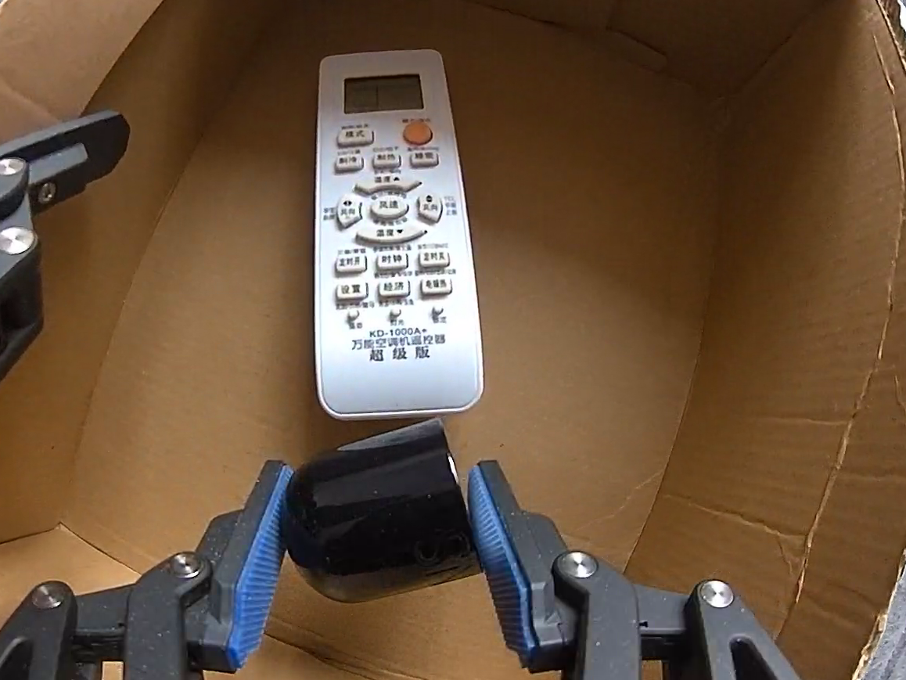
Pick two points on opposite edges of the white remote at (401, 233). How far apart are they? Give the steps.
Real span ~ 4.6 cm
Edge pixels: (315, 238), (468, 230)
Span in the image = sqrt((468 - 315)**2 + (238 - 230)**2) = 153 px
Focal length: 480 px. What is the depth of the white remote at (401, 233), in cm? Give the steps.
Distance from the camera = focal length * real span / span in the image = 480 * 4.6 / 153 = 14.4 cm
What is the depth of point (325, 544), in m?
0.091
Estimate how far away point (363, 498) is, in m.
0.092
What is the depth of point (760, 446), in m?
0.103
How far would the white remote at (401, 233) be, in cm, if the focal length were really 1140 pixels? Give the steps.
Distance from the camera = focal length * real span / span in the image = 1140 * 4.6 / 153 = 34.3 cm
